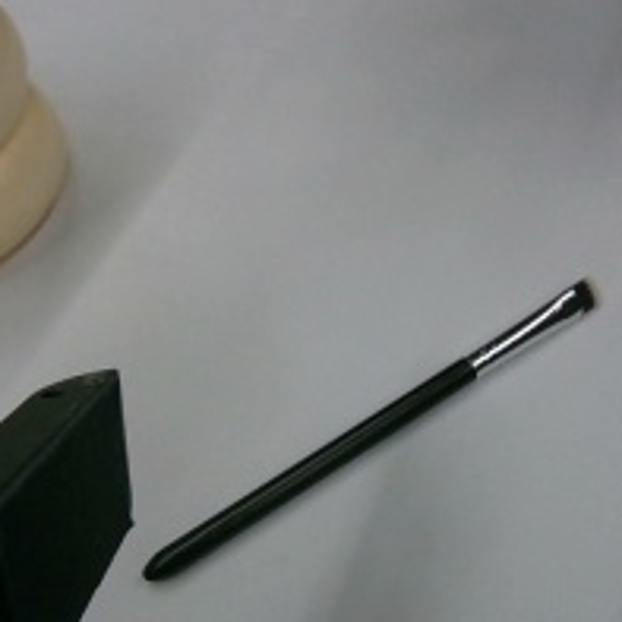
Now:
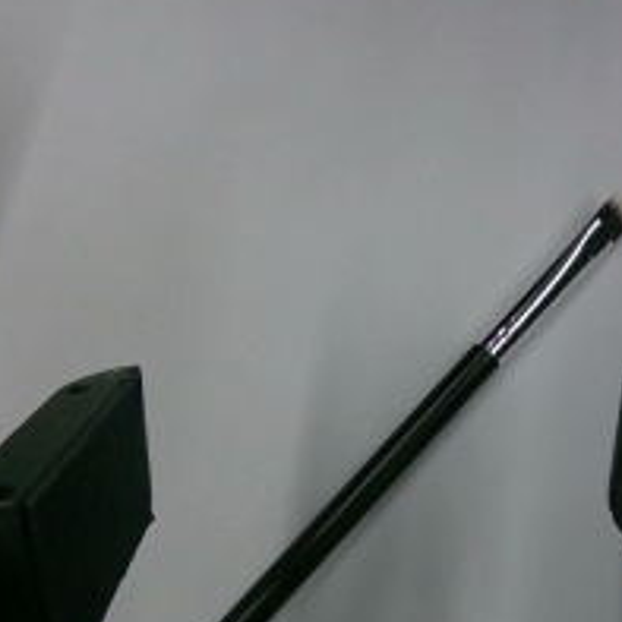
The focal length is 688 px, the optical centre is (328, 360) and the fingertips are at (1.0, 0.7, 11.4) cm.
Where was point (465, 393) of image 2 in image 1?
[447, 389]
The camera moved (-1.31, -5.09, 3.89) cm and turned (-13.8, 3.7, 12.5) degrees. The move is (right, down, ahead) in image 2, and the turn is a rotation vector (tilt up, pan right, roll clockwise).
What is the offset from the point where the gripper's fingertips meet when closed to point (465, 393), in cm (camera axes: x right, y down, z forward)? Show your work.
In image 1: (447, 389)
Lens distortion: small
Without the rotation = (447, 389) rotated by (13.8, -3.7, -12.5) degrees = (389, 201)
Shift in y = 201 − 393 = -192 px
Pixels from centre = 201 − 360 = -159 px
Depth = (focal length × move down − pixels from centre × move ahead) ÷ shift = (688 × (-5.09) − (-159) × 3.89) ÷ (-192) = (-3501.92 − (-618.51)) ÷ (-192) = -2883.41 ÷ (-192) = 15.0 cm
Right of the camera = (x − centre x) × depth ÷ focal length = (465 − 328) × 15.0 ÷ 688 = 3.0 cm
Down from the camera = (y − centre y) × depth ÷ focal length = (393 − 360) × 15.0 ÷ 688 = 0.7 cm
Offset = (right, down, depth) − fingertips = (3.0, 0.7, 15.0) − (1.0, 0.7, 11.4) = (2.0, 0.0, 3.6) cm
Between the fingers? no
